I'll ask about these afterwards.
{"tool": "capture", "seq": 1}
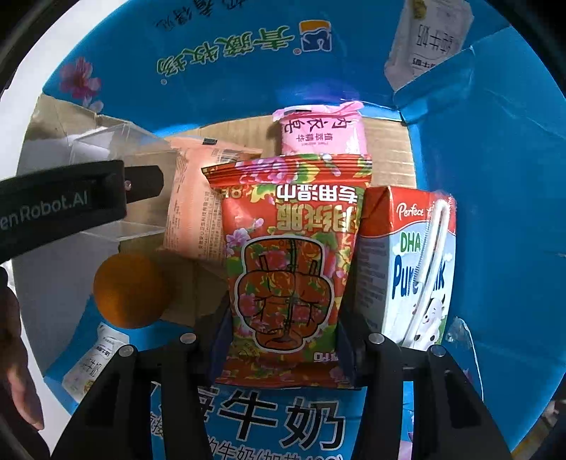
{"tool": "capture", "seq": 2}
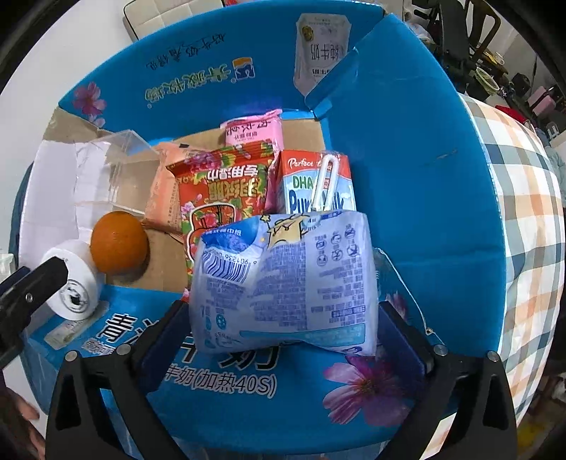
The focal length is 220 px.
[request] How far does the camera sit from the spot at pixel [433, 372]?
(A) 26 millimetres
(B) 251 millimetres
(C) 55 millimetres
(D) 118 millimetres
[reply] (C) 55 millimetres
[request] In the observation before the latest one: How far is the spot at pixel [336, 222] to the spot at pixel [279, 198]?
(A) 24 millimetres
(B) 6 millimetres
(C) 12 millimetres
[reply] (A) 24 millimetres
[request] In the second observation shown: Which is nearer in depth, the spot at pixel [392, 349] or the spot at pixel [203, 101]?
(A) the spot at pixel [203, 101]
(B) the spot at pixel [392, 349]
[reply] (B) the spot at pixel [392, 349]
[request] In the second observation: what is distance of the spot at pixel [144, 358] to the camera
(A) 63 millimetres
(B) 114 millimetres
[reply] (A) 63 millimetres
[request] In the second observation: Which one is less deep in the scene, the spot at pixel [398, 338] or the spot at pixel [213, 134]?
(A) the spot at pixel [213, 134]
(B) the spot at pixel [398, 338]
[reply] (B) the spot at pixel [398, 338]
